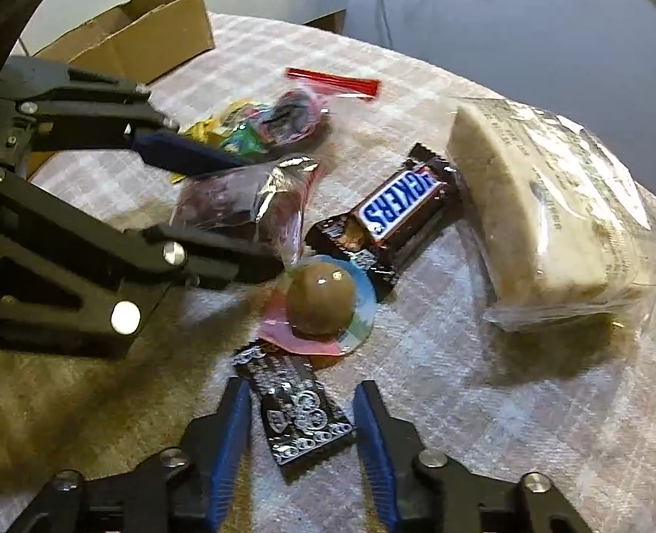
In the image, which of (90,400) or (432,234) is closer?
(90,400)

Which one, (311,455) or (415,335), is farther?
(415,335)

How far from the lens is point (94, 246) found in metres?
0.080

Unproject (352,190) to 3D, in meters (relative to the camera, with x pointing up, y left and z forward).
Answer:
(0.037, -0.012, 0.176)

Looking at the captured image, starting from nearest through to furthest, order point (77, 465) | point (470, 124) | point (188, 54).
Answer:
1. point (77, 465)
2. point (470, 124)
3. point (188, 54)

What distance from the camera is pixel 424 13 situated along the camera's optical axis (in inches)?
22.35

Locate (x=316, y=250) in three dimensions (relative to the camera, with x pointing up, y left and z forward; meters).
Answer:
(0.007, 0.005, 0.151)

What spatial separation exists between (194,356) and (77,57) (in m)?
0.243

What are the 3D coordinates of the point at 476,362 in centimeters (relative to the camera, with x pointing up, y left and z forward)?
(-3.6, -5.8, 12.8)

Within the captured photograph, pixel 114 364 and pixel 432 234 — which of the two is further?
pixel 432 234

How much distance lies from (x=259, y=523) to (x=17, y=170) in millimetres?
139

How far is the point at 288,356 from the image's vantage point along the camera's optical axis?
4.95 inches

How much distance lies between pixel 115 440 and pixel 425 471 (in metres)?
0.116

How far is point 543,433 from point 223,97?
273mm

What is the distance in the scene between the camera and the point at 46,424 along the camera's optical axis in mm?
113

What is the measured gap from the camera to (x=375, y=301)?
0.137 metres

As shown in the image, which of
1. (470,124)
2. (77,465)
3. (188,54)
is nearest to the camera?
(77,465)

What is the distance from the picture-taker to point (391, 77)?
0.238m

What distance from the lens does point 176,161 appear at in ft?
0.454

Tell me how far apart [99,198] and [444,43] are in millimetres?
682

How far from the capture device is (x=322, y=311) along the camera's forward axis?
0.126 meters

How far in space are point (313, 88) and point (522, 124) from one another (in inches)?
4.20

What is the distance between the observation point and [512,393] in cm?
12.0
